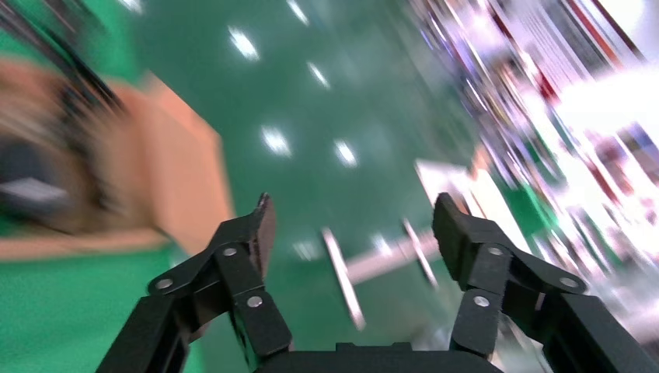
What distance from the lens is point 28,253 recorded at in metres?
0.371

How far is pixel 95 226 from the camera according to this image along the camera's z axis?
42.6 centimetres

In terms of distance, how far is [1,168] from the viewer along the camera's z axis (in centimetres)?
37.9

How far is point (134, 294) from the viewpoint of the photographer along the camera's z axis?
42.7 centimetres

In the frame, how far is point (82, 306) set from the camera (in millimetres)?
384

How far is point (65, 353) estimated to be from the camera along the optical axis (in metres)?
0.356

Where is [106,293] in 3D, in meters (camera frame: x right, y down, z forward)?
(-0.272, 0.125, 0.406)

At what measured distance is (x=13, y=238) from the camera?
1.199 feet

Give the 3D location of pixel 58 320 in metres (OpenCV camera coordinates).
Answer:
(-0.296, 0.141, 0.364)

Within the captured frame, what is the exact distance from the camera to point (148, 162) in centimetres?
52.3

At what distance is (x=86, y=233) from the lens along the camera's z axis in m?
0.415
